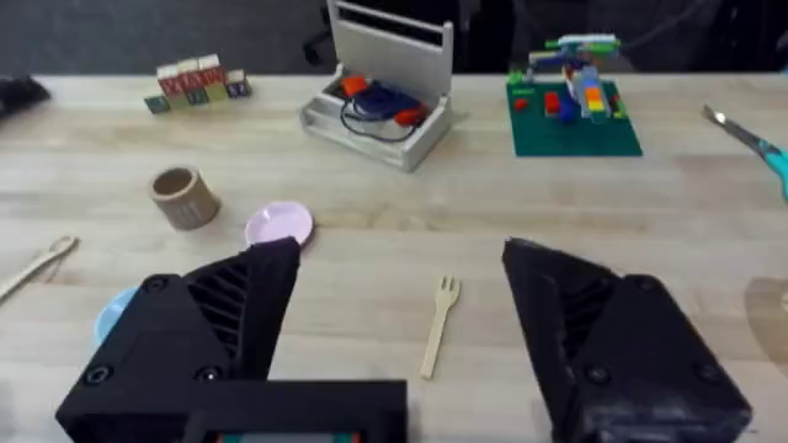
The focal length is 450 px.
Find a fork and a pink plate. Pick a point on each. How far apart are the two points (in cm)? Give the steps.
Fork: at (447, 294), depth ≈ 46.6 cm
Pink plate: at (280, 220), depth ≈ 54.2 cm
Gap across the image ≈ 20.8 cm
Depth gap = 54.2 − 46.6 = 7.6 cm
Straight-line distance = √(gap across the image² + depth gap²) = √(20.8² + 7.6²) = 22.1 cm
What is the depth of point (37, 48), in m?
2.633
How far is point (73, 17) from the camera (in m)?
2.852
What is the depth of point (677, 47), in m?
2.108
